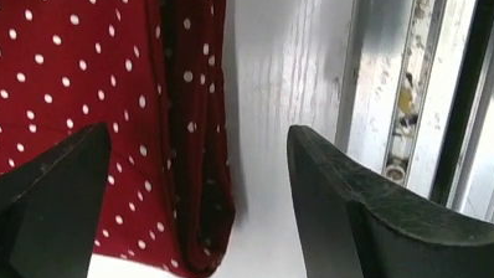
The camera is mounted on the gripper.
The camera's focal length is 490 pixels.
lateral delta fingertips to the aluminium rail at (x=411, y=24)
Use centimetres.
right: 6.7
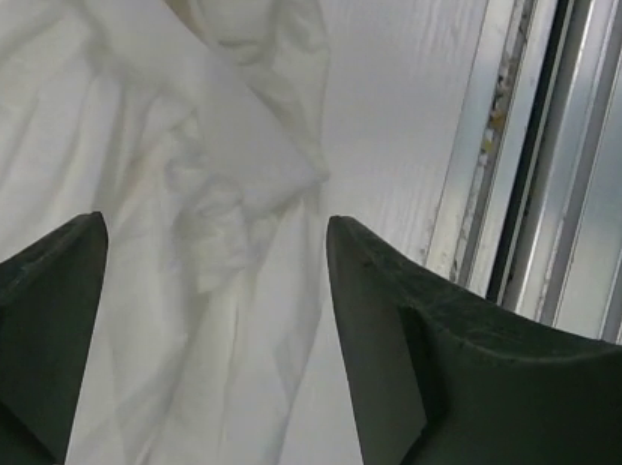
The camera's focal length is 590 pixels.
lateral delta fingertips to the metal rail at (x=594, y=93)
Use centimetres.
right: 16.5
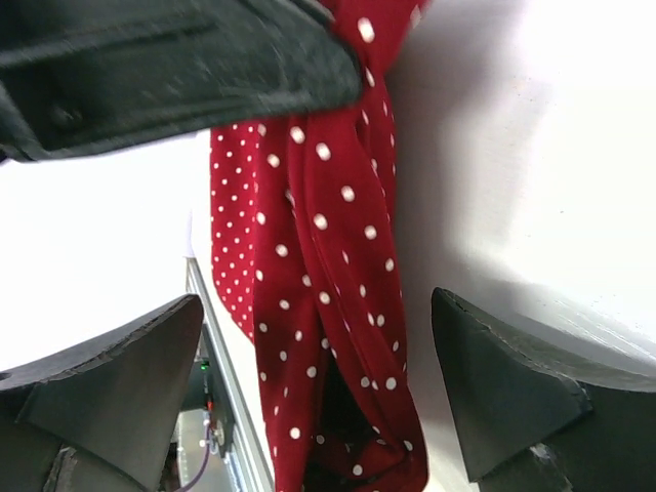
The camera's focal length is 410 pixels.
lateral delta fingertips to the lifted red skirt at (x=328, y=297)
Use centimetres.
right: 0.5
